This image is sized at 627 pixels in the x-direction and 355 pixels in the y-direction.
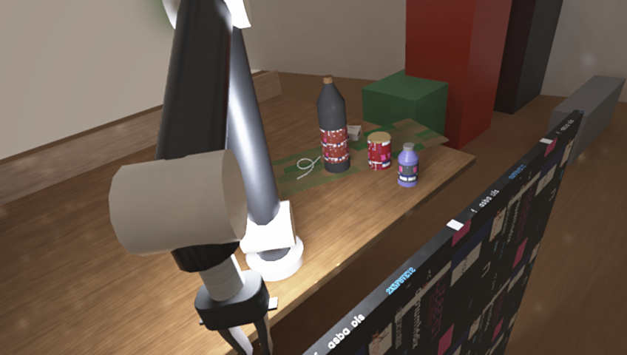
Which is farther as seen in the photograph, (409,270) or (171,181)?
(409,270)

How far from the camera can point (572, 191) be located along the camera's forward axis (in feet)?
7.287

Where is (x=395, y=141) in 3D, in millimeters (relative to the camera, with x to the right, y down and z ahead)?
(305, -133, 1239)

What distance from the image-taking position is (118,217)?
332 mm

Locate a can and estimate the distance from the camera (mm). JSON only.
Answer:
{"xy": [379, 151], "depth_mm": 1044}

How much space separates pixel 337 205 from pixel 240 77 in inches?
20.08

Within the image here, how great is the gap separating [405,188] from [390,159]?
12.6 cm

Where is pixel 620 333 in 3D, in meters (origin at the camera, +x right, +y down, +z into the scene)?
(1.325, 0.672, 1.444)

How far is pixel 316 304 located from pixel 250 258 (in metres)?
1.094

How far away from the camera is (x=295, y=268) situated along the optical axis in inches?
30.61

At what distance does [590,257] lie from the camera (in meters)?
1.779

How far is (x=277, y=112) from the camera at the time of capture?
1.641 metres

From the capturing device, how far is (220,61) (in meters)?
0.448

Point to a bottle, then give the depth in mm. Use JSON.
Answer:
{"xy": [408, 166], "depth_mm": 962}

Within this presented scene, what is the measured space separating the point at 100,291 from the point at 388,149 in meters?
0.870

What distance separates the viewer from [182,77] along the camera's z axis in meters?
0.414

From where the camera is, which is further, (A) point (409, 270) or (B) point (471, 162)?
(B) point (471, 162)

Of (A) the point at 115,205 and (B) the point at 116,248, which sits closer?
(A) the point at 115,205

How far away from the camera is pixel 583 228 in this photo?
6.409 ft
